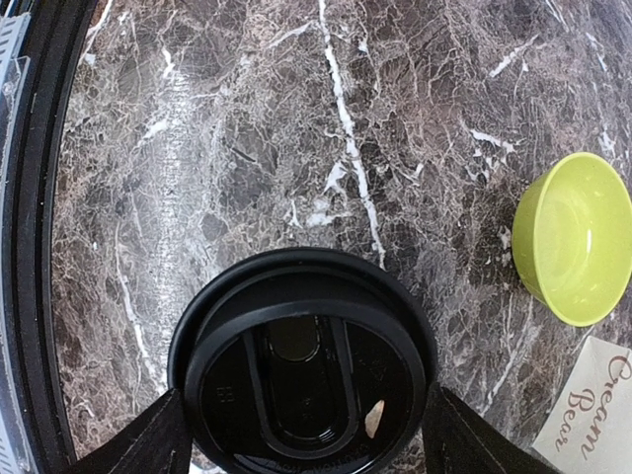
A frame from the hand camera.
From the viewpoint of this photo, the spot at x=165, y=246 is 20.4 cm away.
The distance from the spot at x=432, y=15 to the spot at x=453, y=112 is 8.3 cm.
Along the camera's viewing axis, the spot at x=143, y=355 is 20.4 cm out.
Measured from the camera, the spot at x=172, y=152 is 20.3 cm away.
